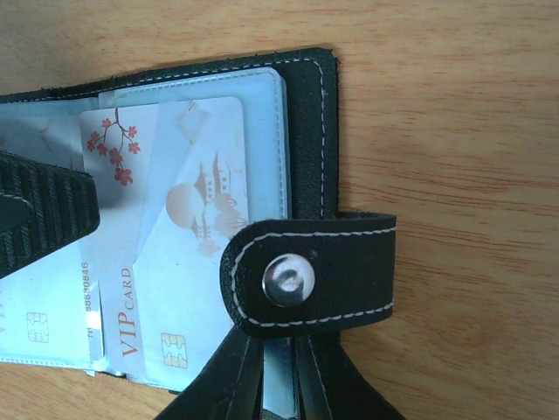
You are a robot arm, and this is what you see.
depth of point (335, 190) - 8.6 centimetres.
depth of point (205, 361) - 10.3 centimetres.
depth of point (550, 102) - 7.2 centimetres.
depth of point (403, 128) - 8.2 centimetres.
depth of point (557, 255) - 7.5 centimetres.
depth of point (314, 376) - 6.6 centimetres.
